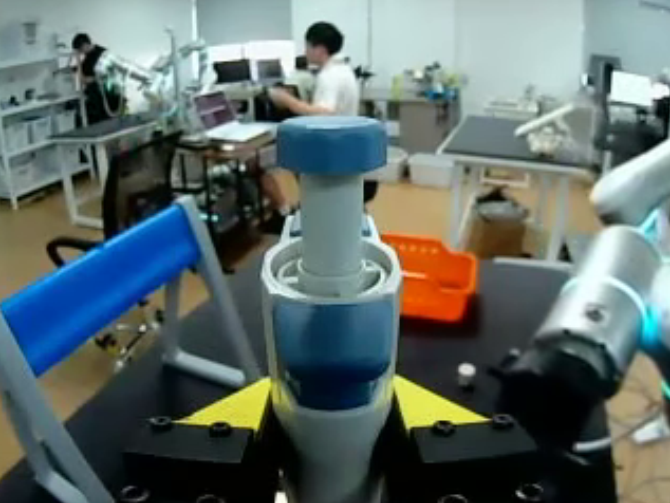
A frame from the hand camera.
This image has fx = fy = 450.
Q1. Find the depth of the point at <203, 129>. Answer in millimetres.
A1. 2377 millimetres

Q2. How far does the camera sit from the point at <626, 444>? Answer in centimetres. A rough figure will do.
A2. 125 centimetres

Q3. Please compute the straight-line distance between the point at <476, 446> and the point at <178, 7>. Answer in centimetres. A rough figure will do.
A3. 711 centimetres

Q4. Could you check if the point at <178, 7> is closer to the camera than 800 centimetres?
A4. yes

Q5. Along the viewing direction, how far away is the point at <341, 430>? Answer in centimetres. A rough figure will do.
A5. 9 centimetres

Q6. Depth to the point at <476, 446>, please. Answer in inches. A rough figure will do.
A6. 3 inches

